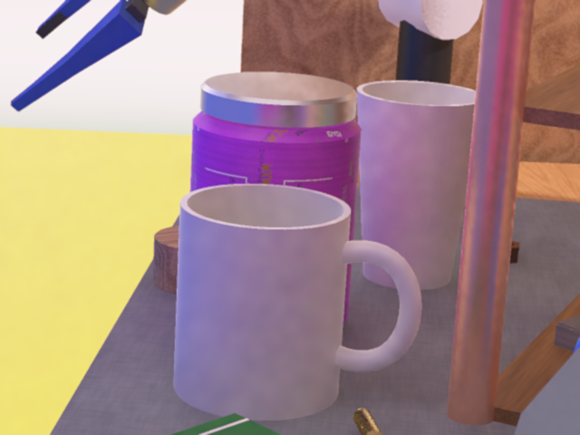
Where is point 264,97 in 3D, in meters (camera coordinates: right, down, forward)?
(-0.013, -0.059, 0.727)

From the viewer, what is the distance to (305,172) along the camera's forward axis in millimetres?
730

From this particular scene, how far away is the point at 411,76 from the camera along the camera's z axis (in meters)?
1.113

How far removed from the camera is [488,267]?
65.4cm

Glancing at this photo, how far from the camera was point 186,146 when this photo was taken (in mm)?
5088

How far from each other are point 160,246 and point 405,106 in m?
0.156

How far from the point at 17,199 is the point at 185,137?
3.361 feet

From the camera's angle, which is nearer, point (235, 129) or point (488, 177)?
point (488, 177)

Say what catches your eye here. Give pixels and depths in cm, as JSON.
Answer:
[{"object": "cup", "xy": [414, 173], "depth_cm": 83.2}]

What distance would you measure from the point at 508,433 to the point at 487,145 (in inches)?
5.17

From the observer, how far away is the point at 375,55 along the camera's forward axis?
3.865 feet

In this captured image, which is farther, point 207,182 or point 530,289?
point 530,289

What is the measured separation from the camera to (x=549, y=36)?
1181 millimetres

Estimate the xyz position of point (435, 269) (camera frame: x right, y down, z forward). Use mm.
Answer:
(84, 30, 857)

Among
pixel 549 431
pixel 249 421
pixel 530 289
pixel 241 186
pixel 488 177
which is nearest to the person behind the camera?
pixel 549 431

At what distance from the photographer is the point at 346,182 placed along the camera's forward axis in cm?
74.9

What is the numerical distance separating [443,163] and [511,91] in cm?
20.1

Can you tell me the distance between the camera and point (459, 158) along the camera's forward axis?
0.837 meters
